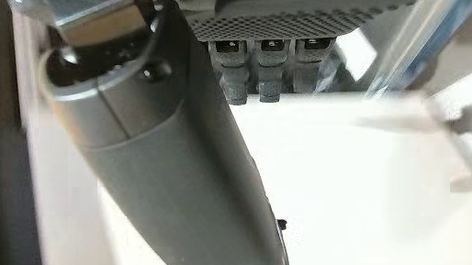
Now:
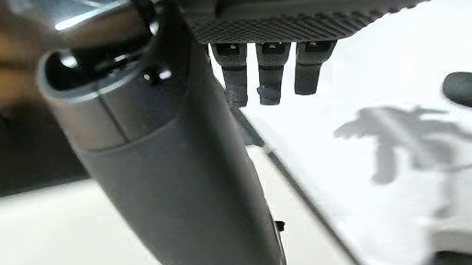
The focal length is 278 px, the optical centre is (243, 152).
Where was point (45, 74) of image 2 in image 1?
on the gripper
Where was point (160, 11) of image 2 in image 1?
on the gripper
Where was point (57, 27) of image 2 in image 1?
on the gripper
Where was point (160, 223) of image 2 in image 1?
on the gripper
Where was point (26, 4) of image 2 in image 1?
on the gripper
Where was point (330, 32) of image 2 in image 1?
on the gripper
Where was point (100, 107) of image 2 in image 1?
on the gripper
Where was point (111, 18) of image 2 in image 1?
on the gripper
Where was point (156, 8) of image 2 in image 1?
on the gripper
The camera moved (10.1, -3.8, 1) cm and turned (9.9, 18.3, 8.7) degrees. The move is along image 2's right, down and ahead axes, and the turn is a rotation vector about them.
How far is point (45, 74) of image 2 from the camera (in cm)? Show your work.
Match in image 1: it moves with the camera, so can't triangulate
Depth by eye ≈ 5.2 cm
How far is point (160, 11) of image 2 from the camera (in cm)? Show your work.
Match in image 1: it moves with the camera, so can't triangulate
Depth by eye ≈ 5.2 cm
